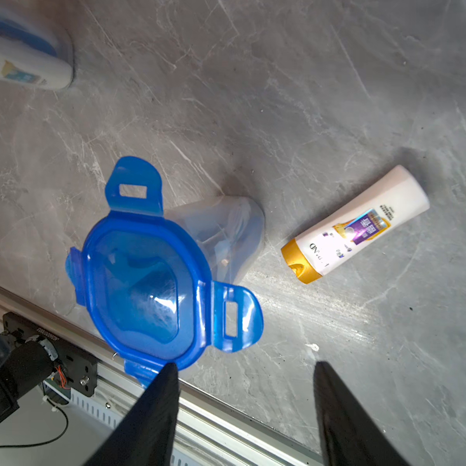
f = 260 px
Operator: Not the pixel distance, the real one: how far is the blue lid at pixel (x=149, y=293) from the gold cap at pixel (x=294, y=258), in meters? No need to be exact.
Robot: ~0.14m
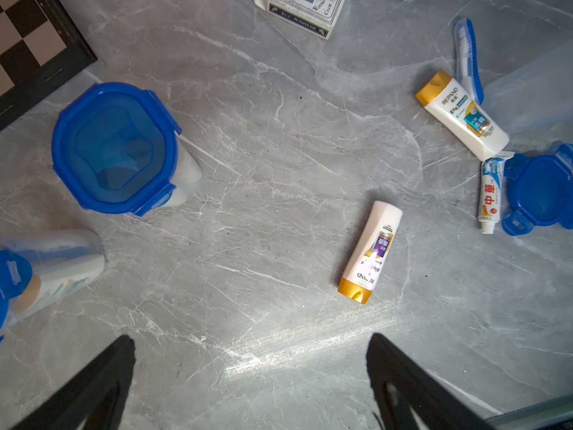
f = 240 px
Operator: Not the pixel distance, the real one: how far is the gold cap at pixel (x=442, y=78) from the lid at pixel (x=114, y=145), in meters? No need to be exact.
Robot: ~0.37m
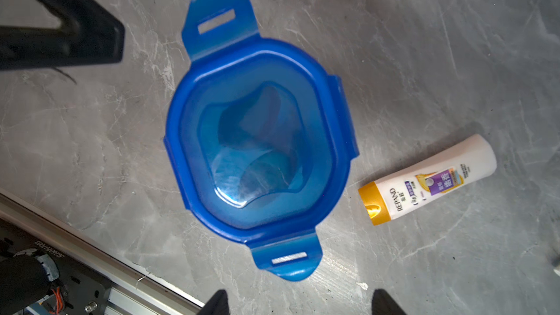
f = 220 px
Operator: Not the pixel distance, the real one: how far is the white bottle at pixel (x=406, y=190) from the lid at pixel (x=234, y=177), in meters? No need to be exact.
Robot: ~0.17m
